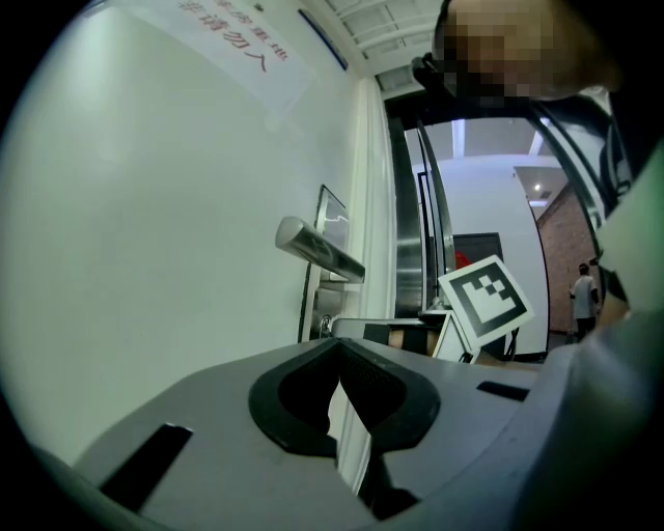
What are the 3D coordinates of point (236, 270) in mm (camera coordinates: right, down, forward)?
(-81, 5, 119)

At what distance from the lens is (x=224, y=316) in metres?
0.108

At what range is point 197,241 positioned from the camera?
0.305 ft

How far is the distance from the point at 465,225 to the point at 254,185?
119.69 inches

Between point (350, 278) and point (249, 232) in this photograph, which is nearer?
point (249, 232)

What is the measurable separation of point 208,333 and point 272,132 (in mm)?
213

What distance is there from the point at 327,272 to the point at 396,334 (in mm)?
115

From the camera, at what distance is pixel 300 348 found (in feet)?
0.291

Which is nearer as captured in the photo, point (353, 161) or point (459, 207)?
point (353, 161)

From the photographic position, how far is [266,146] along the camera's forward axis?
138 millimetres

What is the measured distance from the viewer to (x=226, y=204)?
0.365 feet

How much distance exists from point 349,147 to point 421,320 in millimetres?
360

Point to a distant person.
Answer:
(586,296)

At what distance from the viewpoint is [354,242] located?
0.880 feet

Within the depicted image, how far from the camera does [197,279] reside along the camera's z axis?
93 mm

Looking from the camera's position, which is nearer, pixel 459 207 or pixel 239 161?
pixel 239 161

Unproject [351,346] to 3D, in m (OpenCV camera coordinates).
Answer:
(0.011, 0.052, 0.092)

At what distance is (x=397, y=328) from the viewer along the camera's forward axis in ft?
0.407
